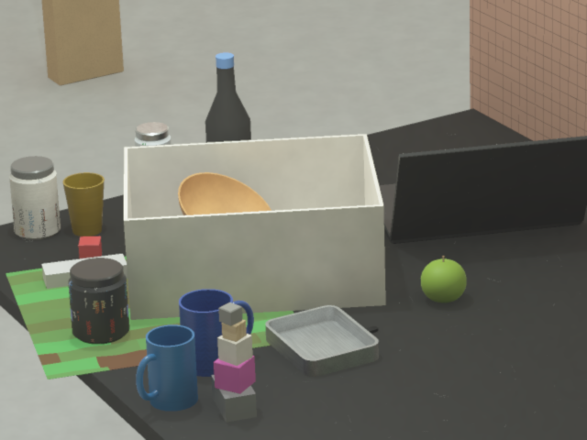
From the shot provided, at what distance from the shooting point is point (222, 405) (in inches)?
136.49

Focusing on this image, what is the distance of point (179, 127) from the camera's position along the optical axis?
640.8 cm

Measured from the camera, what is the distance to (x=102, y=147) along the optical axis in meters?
6.302

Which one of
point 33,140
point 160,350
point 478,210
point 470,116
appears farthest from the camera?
point 33,140

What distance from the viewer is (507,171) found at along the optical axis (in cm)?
391.5

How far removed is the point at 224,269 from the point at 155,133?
0.473 metres

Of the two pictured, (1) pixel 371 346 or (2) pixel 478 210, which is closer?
(1) pixel 371 346

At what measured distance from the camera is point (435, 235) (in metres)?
4.004

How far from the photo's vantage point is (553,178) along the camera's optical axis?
12.949 ft

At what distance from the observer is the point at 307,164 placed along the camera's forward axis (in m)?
4.005

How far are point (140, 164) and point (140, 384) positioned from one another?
625 mm

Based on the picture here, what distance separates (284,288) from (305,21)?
3459mm

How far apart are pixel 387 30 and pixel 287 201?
121.45 inches

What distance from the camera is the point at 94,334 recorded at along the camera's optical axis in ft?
12.093

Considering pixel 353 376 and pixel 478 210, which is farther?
pixel 478 210

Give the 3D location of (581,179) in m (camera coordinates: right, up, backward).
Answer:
(0.473, 0.067, -3.961)

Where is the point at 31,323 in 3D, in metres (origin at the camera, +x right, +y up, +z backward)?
(-0.409, -0.161, -3.775)
